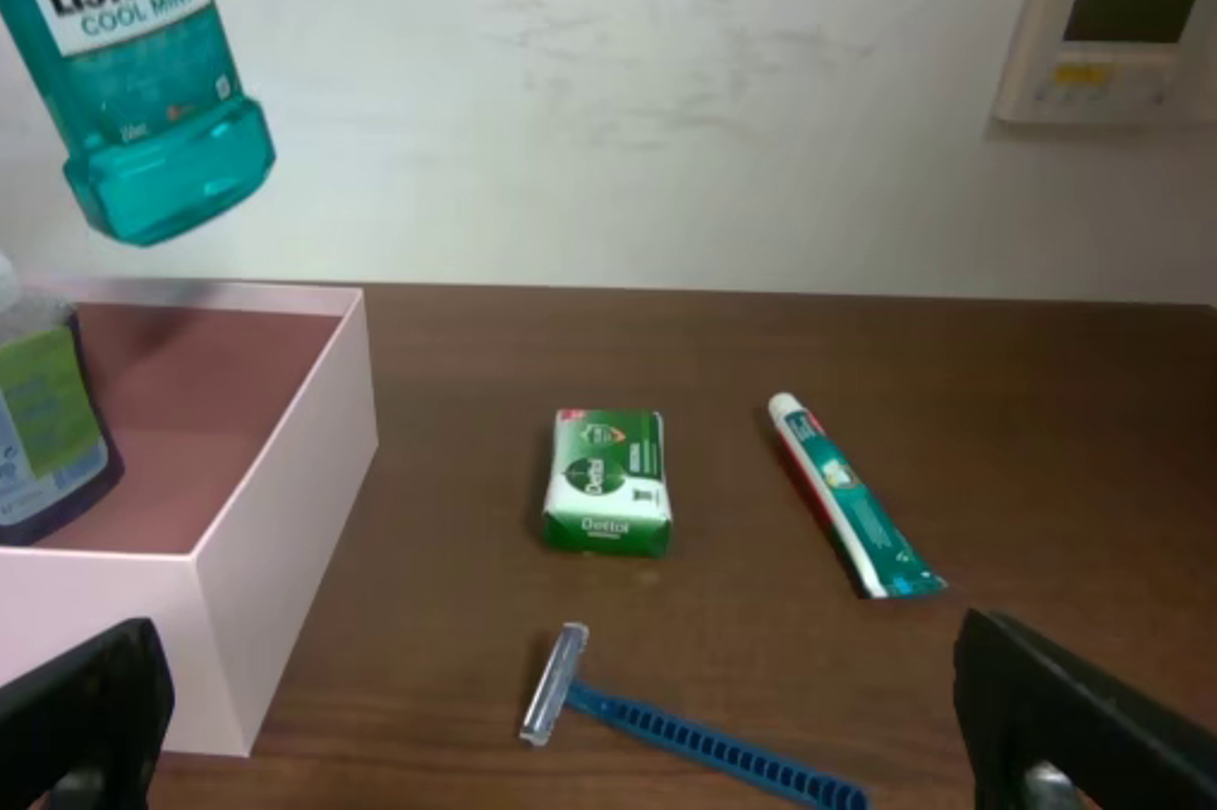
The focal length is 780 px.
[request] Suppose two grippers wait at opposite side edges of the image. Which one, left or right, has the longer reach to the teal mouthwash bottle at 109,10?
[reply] Right
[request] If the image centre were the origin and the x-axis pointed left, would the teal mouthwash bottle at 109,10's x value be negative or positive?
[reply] Positive
